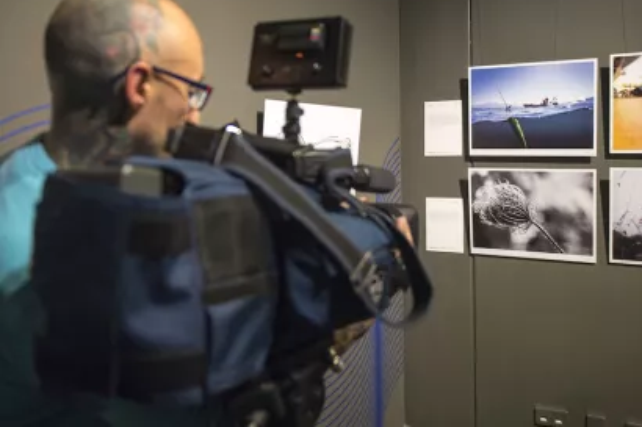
The camera is separated from the framed photo on wall at pixel 534,110 by 11.9 ft.
Seen from the camera, the black and white photograph at pixel 533,213 lies at a depth of 12.1 ft.
Measured from the camera, the spot at pixel 498,86 is 12.2 ft away.
The range from the camera to the spot at pixel 8,38 is 7.8 ft.
The range from the camera to the spot at pixel 504,313 is 12.5 ft.
The spot at pixel 600,218 is at a depth of 11.8 ft.
As the crow flies, the framed photo on wall at pixel 534,110 to the black and white photograph at pixel 533,213 is 1.5 ft.
